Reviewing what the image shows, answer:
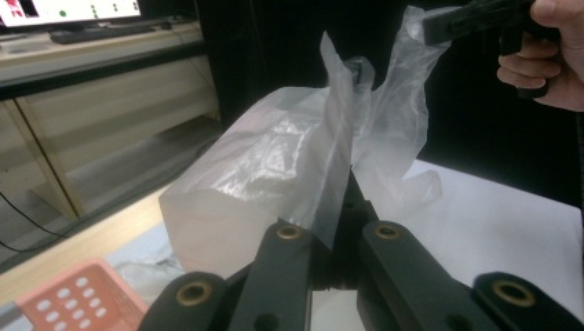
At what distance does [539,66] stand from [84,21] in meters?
1.84

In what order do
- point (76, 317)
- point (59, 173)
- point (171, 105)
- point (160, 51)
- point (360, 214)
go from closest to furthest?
point (360, 214), point (76, 317), point (160, 51), point (59, 173), point (171, 105)

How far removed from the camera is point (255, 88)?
1.57 meters

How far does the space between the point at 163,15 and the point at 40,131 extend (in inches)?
39.67

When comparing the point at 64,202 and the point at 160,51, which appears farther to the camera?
the point at 64,202

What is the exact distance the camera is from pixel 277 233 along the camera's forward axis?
7.3 centimetres

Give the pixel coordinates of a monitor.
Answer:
(69,8)

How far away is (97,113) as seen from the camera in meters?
1.36

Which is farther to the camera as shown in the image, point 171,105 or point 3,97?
point 171,105

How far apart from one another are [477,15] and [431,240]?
284mm

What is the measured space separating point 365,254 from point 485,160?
934 mm

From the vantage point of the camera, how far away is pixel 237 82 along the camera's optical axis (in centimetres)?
159.8

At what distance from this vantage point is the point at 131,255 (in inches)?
14.84

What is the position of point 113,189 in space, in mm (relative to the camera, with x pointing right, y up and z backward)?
(-950, -126, -1581)

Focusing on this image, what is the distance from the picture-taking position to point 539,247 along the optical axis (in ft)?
1.31

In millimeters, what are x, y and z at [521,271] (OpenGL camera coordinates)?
(283, -130, -367)

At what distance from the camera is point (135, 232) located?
455 millimetres

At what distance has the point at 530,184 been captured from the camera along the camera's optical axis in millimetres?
799
